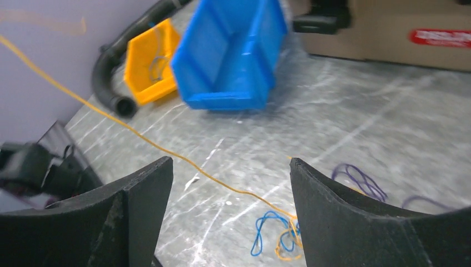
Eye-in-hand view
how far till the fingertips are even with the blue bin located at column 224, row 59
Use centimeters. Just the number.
37.9
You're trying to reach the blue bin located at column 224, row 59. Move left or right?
left
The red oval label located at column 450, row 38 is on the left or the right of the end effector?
right
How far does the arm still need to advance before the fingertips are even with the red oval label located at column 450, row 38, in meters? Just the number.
0.180
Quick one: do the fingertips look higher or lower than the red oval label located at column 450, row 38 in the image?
lower
